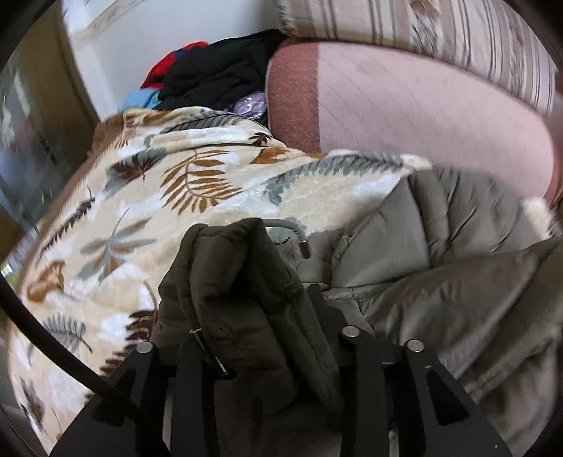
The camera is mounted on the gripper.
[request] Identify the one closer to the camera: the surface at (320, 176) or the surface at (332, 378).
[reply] surface at (332, 378)
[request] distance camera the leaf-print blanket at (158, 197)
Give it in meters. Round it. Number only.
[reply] 0.30
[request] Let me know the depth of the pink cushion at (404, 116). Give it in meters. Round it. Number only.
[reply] 0.28
